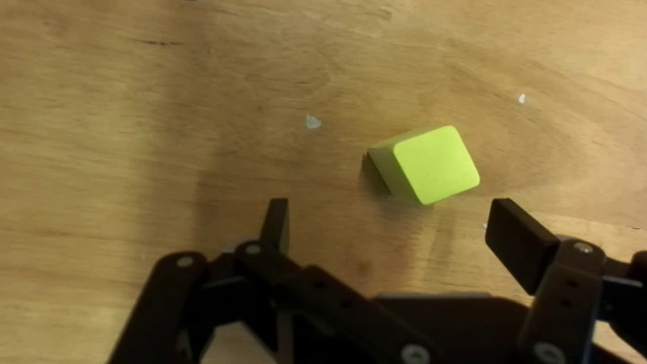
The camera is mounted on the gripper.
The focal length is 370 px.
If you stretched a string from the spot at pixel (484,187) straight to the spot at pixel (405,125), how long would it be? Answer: 5.4cm
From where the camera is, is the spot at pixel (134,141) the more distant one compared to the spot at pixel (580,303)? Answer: yes
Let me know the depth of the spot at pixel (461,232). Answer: 19.3cm
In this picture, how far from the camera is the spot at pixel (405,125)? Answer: 18.2cm
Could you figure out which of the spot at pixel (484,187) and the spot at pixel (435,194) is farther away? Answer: the spot at pixel (484,187)
